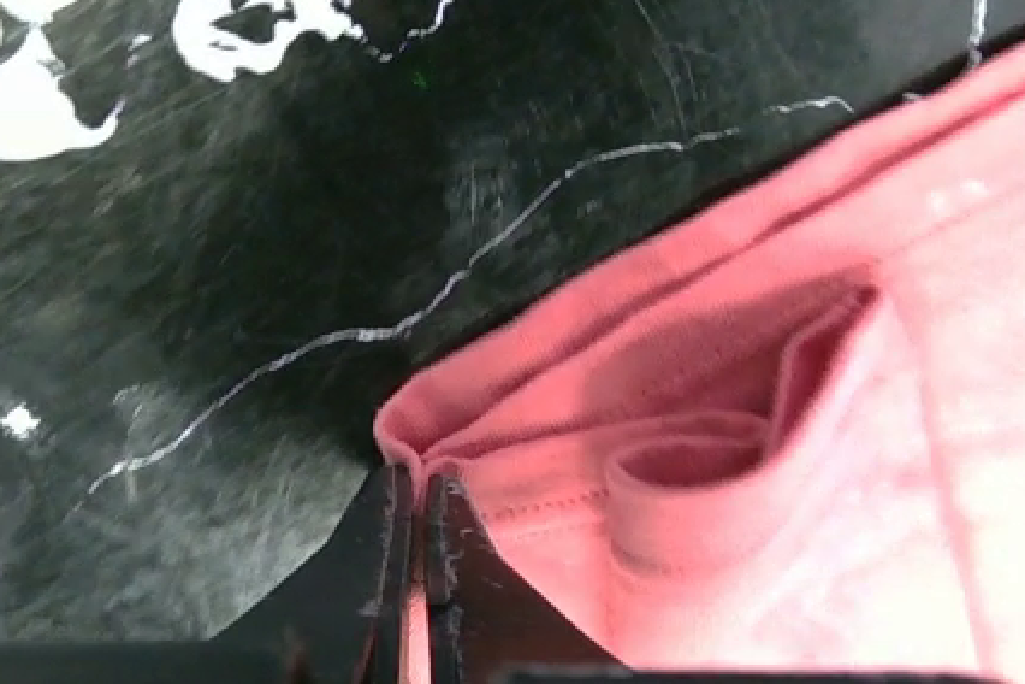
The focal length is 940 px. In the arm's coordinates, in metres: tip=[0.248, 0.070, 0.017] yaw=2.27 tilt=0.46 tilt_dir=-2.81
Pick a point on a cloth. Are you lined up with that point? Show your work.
Cloth: at (872, 417)
Spot straight below the gripper: (412, 468)
Error right in the image ≈ 0.088 m
Error up in the image ≈ 0.001 m
Image right, in the arm's axes = (cos(yaw), sin(yaw)) = (cos(2.27), sin(2.27)) = (-0.644, 0.765)
Image up, in the arm's axes = (-sin(yaw), cos(yaw)) = (-0.765, -0.644)
Move = error right × image right + error up × image up = 0.088 × (-0.644, 0.765) + 0.001 × (-0.765, -0.644) = (-0.057, 0.067) m
New position = tip + move = (0.248, 0.070) + (-0.057, 0.067) = (0.191, 0.137) m
Length of the move = √((-0.057)² + 0.067²) = 0.088 m
Lined up (within 0.02 m)? 0.088 ≥ 0.02, so no
